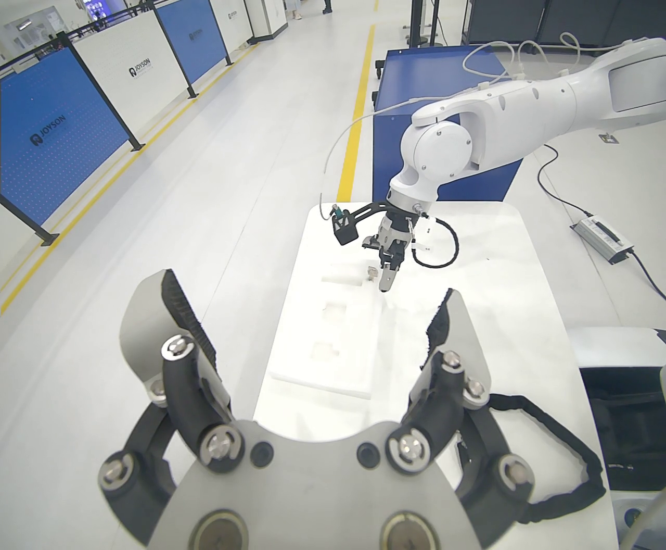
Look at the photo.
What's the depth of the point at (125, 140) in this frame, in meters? In this image, the depth of the point at (125, 140) is roughly 2.597 meters.
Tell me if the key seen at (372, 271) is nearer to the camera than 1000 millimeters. Yes.
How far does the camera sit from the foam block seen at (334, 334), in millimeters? The distance between the lens and the foam block seen at (334, 334) is 513 millimeters.
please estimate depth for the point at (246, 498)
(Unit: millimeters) The point at (246, 498) has a depth from the camera of 52 millimeters.
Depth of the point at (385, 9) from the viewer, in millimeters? From the viewpoint of this photo, the point at (385, 9) is 5088 millimeters away.
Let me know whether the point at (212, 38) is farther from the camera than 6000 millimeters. No.
